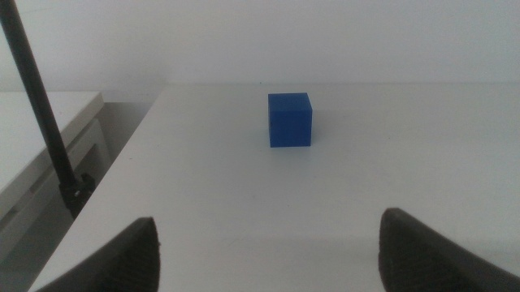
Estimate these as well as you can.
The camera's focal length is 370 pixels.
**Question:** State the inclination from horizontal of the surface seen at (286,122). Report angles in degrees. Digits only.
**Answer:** 79

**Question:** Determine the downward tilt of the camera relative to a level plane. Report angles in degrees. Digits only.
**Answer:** 31

